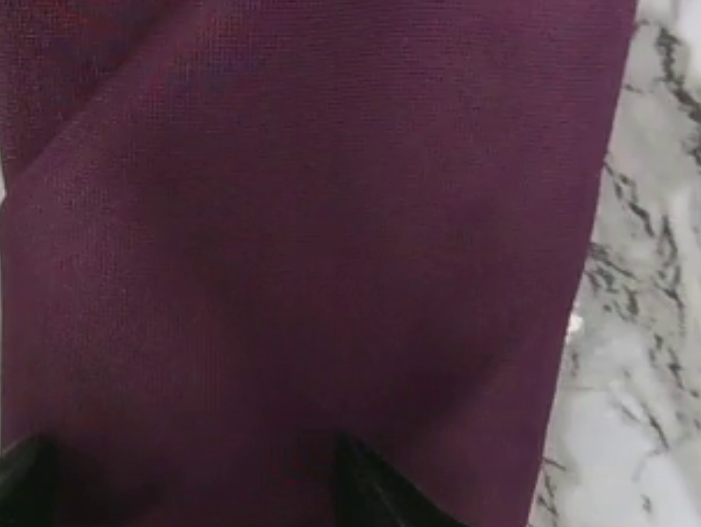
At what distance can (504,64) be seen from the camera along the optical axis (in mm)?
131

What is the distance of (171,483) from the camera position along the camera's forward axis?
14.4 cm

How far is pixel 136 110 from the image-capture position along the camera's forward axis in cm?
12.6

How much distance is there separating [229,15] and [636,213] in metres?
0.068

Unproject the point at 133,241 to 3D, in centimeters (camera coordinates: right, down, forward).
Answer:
(-3.1, -0.3, 13.0)

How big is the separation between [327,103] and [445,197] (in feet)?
0.072

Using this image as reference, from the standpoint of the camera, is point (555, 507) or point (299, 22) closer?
point (299, 22)

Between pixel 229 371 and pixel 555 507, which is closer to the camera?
pixel 229 371

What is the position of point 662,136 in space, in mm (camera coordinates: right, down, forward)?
(45, -18, 142)

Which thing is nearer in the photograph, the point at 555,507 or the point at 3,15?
the point at 3,15

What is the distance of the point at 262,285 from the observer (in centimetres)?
13.6

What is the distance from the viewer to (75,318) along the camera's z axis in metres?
0.133

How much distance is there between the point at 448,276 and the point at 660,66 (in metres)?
0.041

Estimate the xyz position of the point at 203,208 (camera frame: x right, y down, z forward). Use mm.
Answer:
(-21, -8, 131)

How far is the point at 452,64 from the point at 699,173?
43mm

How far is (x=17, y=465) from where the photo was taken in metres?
0.127

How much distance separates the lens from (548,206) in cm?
14.0

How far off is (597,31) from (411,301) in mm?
45

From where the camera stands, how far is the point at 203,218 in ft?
0.432

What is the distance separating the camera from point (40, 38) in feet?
0.407

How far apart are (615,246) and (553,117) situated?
25 mm
